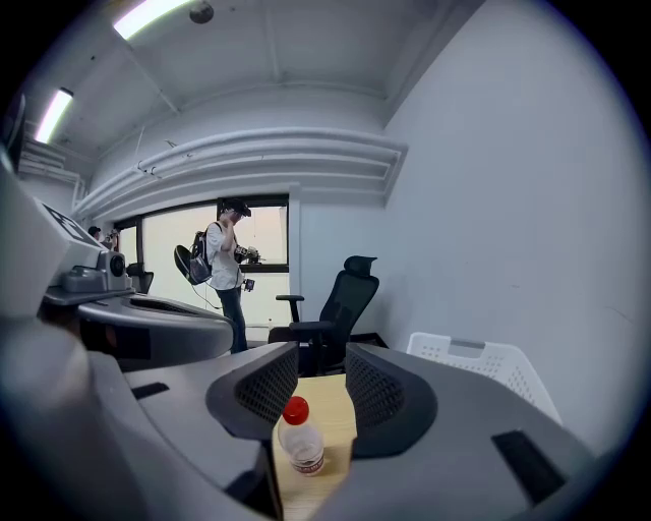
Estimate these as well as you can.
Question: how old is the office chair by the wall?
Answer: Can't tell the chair's age from a photo.

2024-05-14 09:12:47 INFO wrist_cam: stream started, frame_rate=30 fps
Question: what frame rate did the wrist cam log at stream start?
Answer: It logged 30 fps.

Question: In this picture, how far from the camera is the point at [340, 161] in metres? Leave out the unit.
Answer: 1.39

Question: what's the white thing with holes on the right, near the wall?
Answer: A plastic basket

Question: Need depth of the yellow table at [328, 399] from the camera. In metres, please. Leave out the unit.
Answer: 0.35

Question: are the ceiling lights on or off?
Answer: On

